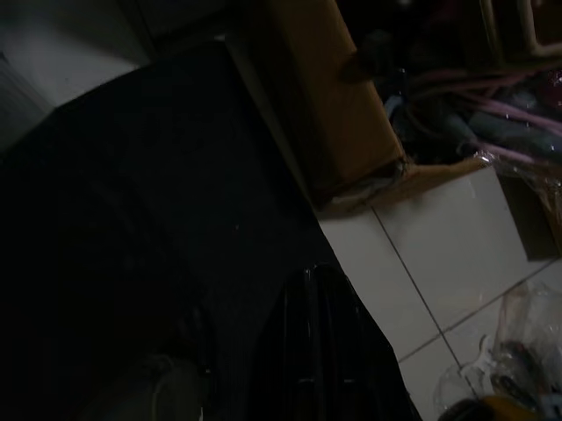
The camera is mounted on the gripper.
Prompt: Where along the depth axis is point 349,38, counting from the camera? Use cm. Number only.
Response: 34.4

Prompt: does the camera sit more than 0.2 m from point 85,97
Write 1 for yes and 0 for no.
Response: 1

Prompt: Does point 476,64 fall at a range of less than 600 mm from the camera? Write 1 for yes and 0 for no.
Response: 1

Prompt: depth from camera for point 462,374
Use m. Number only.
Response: 0.627

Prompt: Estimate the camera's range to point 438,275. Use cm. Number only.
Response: 65.0

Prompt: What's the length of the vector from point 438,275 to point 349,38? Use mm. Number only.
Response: 479

